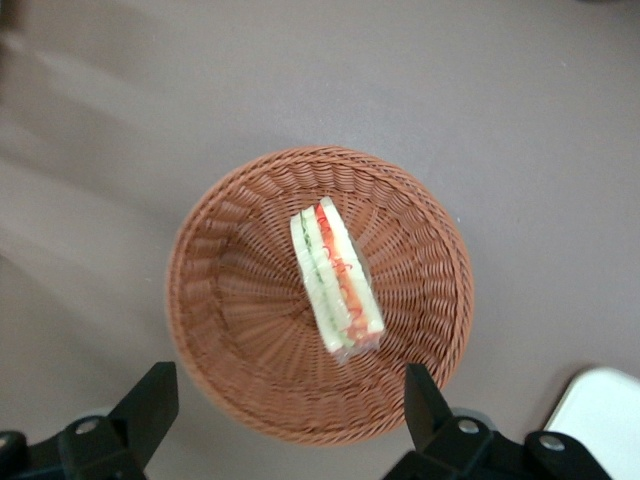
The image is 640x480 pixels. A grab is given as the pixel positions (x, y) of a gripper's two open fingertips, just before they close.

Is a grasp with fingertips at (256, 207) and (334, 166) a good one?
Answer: No

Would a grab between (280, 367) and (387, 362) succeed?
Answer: No

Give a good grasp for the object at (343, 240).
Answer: [[307, 330], [384, 280]]

